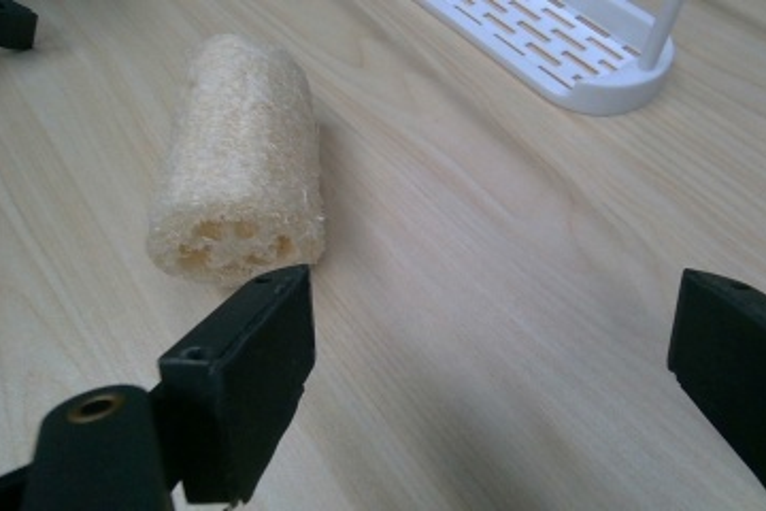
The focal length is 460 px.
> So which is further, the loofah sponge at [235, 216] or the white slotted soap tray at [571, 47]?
white slotted soap tray
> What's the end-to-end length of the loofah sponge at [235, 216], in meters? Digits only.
0.086
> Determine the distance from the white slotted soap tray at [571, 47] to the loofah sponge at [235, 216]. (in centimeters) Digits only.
18.2
